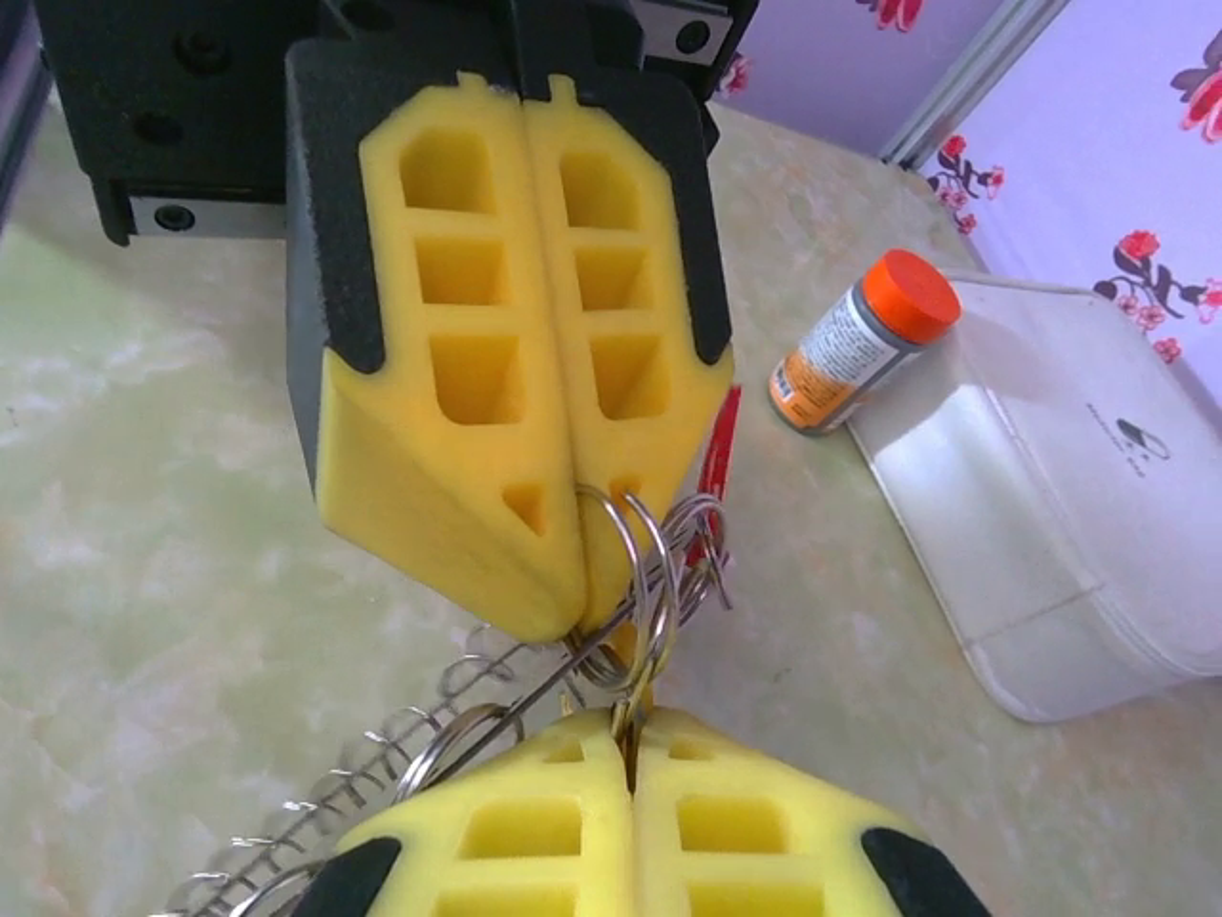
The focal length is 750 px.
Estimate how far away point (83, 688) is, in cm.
23.3
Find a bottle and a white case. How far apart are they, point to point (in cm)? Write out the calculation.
Bottle: pixel (902, 306), depth ≈ 37.6 cm
White case: pixel (1045, 463), depth ≈ 38.4 cm
Gap in the image plane ≈ 11.1 cm
Depth gap = 38.4 - 37.6 = 0.8 cm
Straight-line distance = sqrt(gap in the image plane^2 + depth gap^2) = sqrt(11.1^2 + 0.8^2) = 11.1 cm
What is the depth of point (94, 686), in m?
0.234
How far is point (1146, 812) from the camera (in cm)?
40.6
